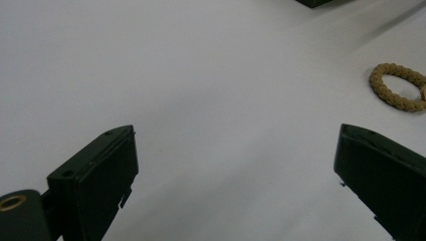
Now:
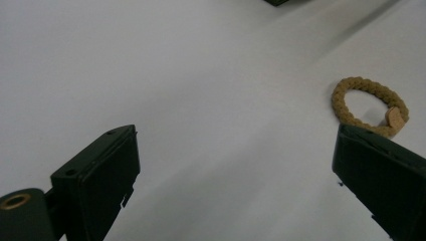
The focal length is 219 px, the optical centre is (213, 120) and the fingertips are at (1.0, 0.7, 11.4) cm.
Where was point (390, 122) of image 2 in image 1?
[424, 96]
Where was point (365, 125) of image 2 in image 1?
[403, 98]
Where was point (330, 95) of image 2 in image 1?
[368, 77]
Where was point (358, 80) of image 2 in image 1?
[392, 66]
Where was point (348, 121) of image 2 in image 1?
[387, 95]
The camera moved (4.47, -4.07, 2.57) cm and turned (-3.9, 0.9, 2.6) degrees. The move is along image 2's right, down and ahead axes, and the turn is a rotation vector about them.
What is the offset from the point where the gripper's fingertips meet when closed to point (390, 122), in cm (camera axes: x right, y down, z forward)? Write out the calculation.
In image 1: (424, 96)
Lens distortion: small
Without the rotation = (424, 96) rotated by (3.9, -0.9, -2.6) degrees = (418, 72)
Parallax in y = 72 - 122 = -50 px
Pixels from centre = 72 - 120 = -48 px
Depth = (focal length * move down - pixels from centre * move ahead) / parallax = (219 * (-4.07) - (-48) * 2.57) / (-50) = (-891.33 - (-123.36)) / (-50) = -767.97 / (-50) = 15.4 cm
Right of the camera ~ 12.6 cm
Down from the camera ~ 0.1 cm
From the fingertips = (right, down, depth) - fingertips = (12.6, 0.1, 15.4) - (1.0, 0.7, 11.4) = (11.6, -0.6, 4.0) cm
Would closing now pinch that exact spot? no
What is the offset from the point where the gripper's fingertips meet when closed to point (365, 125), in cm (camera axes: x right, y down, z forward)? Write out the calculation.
In image 1: (403, 98)
Lens distortion: small
Without the rotation = (403, 98) rotated by (3.9, -0.9, -2.6) degrees = (397, 75)
Parallax in y = 75 - 125 = -50 px
Pixels from centre = 75 - 120 = -45 px
Depth = (focal length * move down - pixels from centre * move ahead) / parallax = (219 * (-4.07) - (-45) * 2.57) / (-50) = (-891.33 - (-115.65)) / (-50) = -775.68 / (-50) = 15.5 cm
Right of the camera ~ 10.9 cm
Down from the camera ~ 0.3 cm
From the fingertips = (right, down, depth) - fingertips = (10.9, 0.3, 15.5) - (1.0, 0.7, 11.4) = (9.9, -0.4, 4.1) cm
Would closing now pinch that exact spot? no
